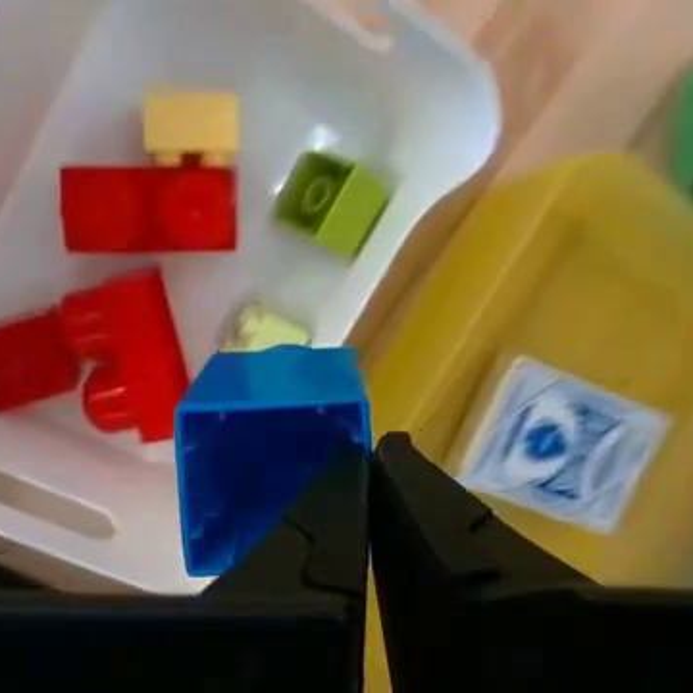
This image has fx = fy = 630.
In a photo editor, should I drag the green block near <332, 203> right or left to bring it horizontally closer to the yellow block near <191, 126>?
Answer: Left
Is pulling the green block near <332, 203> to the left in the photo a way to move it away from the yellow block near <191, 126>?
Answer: No
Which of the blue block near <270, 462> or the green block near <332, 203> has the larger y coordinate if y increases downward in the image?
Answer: The blue block
